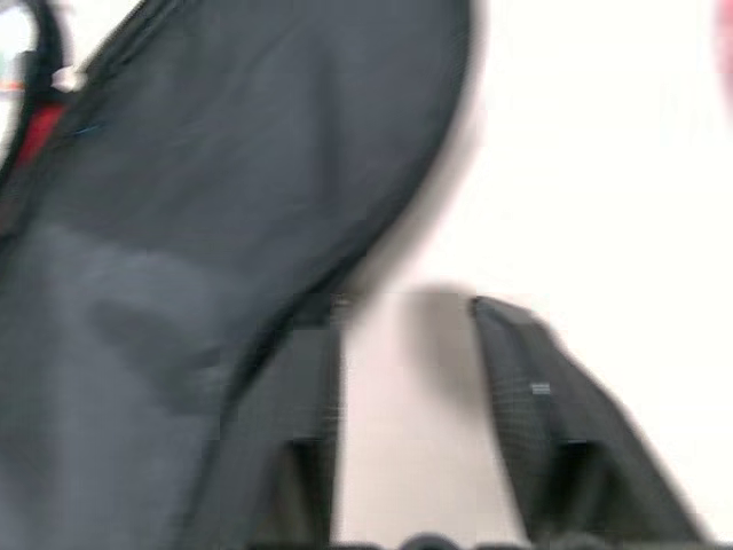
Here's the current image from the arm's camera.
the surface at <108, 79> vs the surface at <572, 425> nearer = The surface at <572, 425>.
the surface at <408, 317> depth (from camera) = 12 cm.
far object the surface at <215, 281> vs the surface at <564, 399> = The surface at <215, 281>.
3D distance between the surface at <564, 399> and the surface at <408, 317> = 6 cm.
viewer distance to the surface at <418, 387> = 11 cm.
